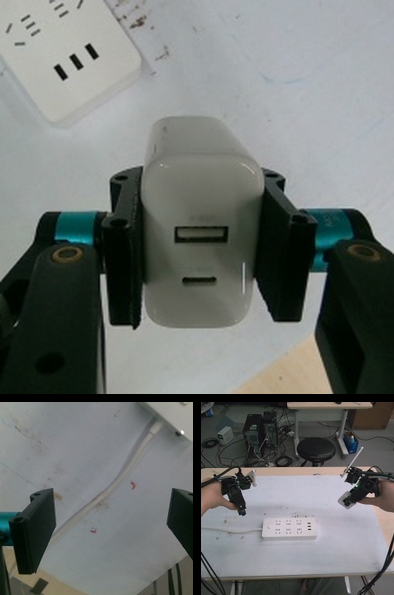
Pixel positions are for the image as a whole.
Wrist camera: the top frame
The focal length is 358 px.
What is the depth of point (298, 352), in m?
0.339
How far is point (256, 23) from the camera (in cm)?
30.6
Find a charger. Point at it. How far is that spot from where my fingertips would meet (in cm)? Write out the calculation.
Where the fingertips would meet: at (186, 224), depth ≈ 11.2 cm
Charger: at (197, 246), depth ≈ 9.9 cm
Ahead = object depth - fingertip depth = 9.9 - 11.2 = -1.3 cm
Right of the fingertips ≈ 0.2 cm
Down from the fingertips ≈ 0.5 cm
Distance = sqrt(ahead^2 + right^2 + down^2) = sqrt((-1.3)^2 + 0.2^2 + 0.5^2) = 1.4 cm
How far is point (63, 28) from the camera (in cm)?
26.4
